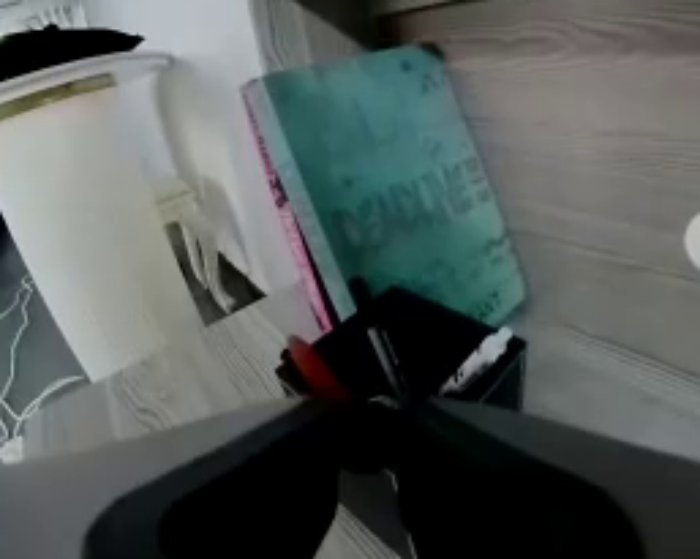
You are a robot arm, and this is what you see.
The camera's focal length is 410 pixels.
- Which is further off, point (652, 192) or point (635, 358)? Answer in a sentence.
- Seen from the camera, of point (652, 192) and point (635, 358) the further one is point (635, 358).
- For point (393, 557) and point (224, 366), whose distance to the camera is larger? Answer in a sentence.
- In terms of distance to the camera, between point (393, 557) and point (224, 366) the larger belongs to point (224, 366).
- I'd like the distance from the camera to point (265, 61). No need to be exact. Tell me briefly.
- Looking through the camera, point (265, 61) is about 0.30 m away.
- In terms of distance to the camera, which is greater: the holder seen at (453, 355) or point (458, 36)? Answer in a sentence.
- Checking the holder seen at (453, 355) against point (458, 36), the farther from the camera turns out to be point (458, 36).
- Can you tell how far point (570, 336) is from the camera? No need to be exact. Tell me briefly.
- Point (570, 336) sits 0.33 m from the camera.
